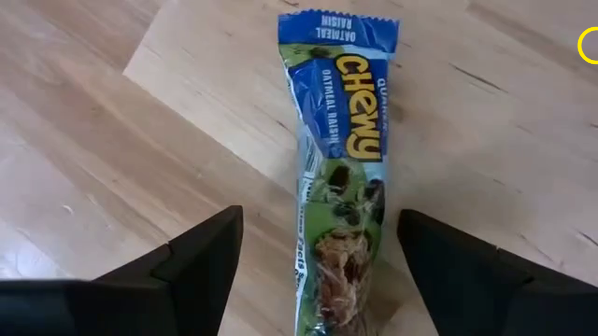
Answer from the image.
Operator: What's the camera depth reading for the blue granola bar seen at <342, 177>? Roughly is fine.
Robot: 93 mm
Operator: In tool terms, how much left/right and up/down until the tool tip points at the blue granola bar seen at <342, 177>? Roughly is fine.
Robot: right by 2 mm and up by 22 mm
